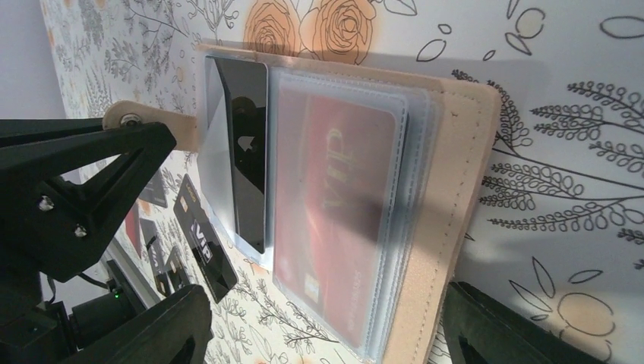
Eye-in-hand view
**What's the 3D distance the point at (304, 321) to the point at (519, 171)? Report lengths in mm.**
123

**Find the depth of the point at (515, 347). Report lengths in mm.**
62

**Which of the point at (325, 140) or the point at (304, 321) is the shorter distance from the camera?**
point at (325, 140)

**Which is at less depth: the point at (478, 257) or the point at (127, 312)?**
point at (478, 257)

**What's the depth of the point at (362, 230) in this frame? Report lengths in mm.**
104

